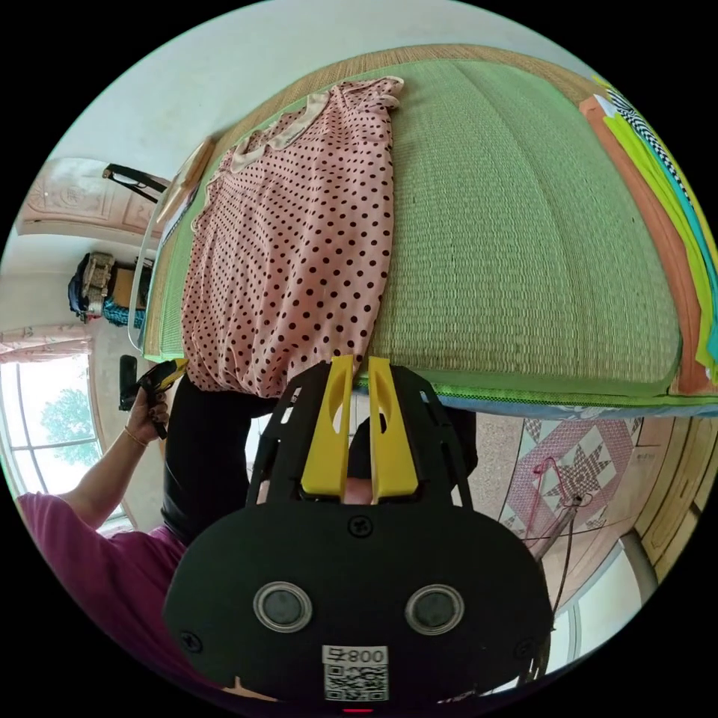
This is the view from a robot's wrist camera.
**Question:** depth from camera for point (489, 209)
Give it in inches. No need to be exact. Just the number.
**Answer:** 7

**Question:** For point (211, 455) and point (235, 329), which is farther from the camera?
**Answer:** point (211, 455)

**Question:** From this vantage point, how far off is point (409, 261) (inches)? No need to be exact. Just the number.
**Answer:** 8

**Question:** Which is the more distant of point (527, 386) and point (212, 344)?
**Answer:** point (212, 344)

**Question:** How far away from the viewer does point (218, 335) sit (inches)? No need to be exact. Just the number.
**Answer:** 13

**Question:** So how far is point (409, 261) from point (527, 386) (inches)? No need to be exact. Just the number.
**Answer:** 7

**Question:** how far apart point (211, 455) and point (212, 344)
Give it in inches. No need to be exact. Just the number.
**Answer:** 9

